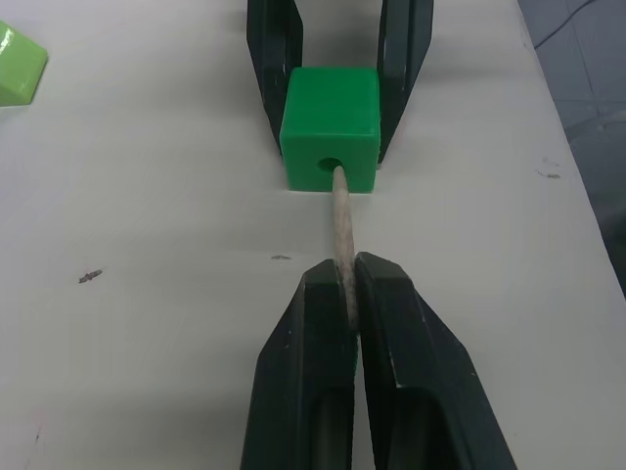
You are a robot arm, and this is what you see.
Prompt: Looking at this photo, what's the depth of the surface at [67, 303]?
Response: 0.116 m

Prompt: The small darker green plastic cube at [330, 126] — depth?
Response: 0.108 m

Prompt: Identify whichever of the surface at [318, 273] and the surface at [223, 227] lies farther from the camera.
Response: the surface at [223, 227]

Prompt: When you look at this picture and think about how far things are from the camera, which would you say is nearer, the surface at [373, 292] or the surface at [73, 102]?
Response: the surface at [373, 292]

Prompt: More than 0.31 m between the camera and the surface at [240, 159]?
Response: no

